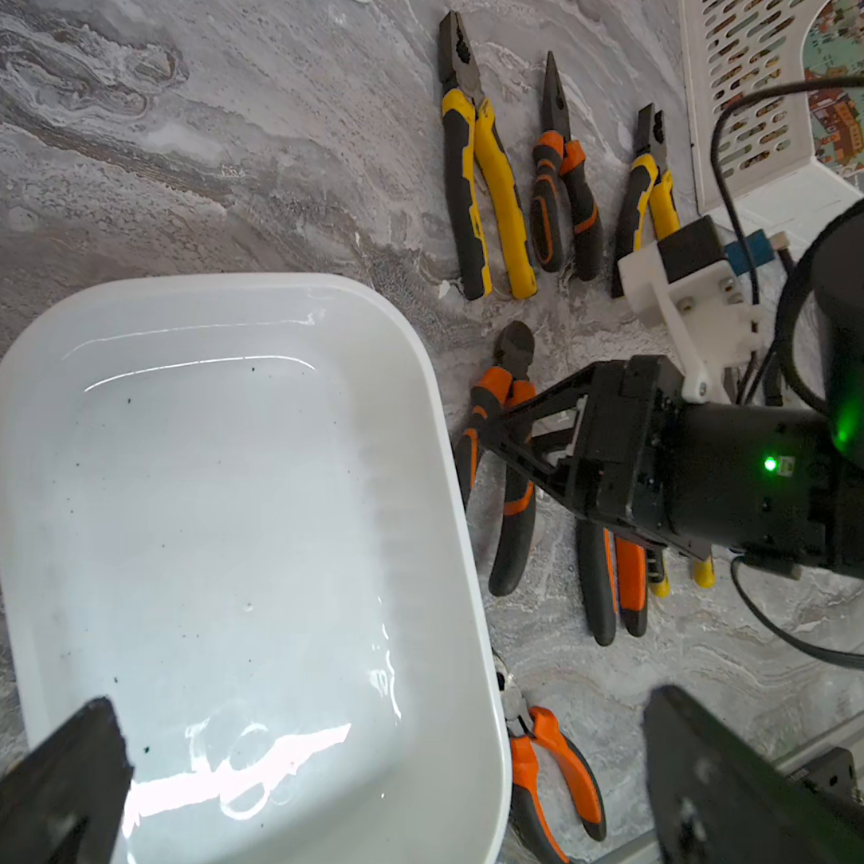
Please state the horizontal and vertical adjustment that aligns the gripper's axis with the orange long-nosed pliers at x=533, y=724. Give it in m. right: 0.084, down: 0.198
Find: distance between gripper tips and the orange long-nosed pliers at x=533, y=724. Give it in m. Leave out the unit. 0.252
